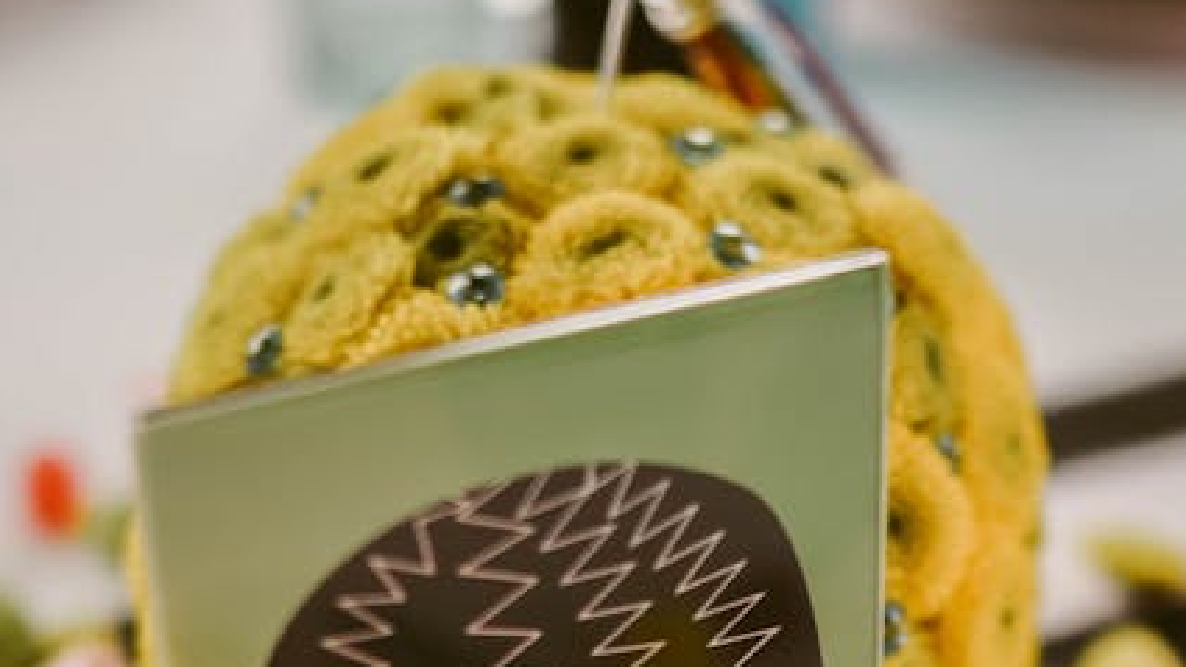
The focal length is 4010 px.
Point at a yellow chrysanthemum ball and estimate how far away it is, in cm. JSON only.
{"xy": [646, 227], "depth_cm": 54.7}
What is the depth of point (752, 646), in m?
0.524
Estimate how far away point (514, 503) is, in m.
0.500
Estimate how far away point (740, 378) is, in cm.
50.8
